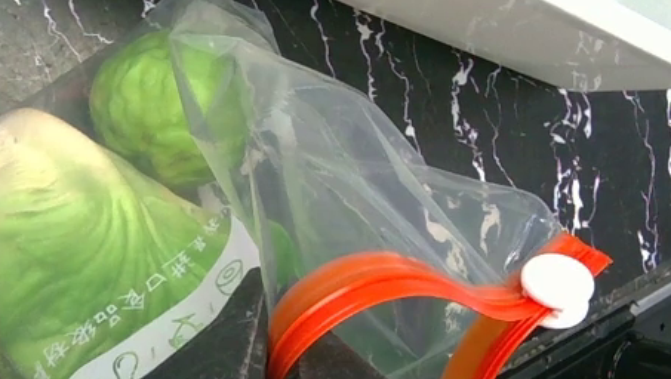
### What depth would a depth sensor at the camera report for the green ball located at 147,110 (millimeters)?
The depth is 283 mm.

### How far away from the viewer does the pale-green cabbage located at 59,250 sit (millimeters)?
Its depth is about 235 mm.

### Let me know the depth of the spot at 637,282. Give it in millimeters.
540 mm or so.

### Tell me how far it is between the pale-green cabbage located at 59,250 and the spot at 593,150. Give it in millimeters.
~409 mm

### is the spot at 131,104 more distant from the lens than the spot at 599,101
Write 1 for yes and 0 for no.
0

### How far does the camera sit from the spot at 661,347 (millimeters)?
Somewhere near 494 mm.

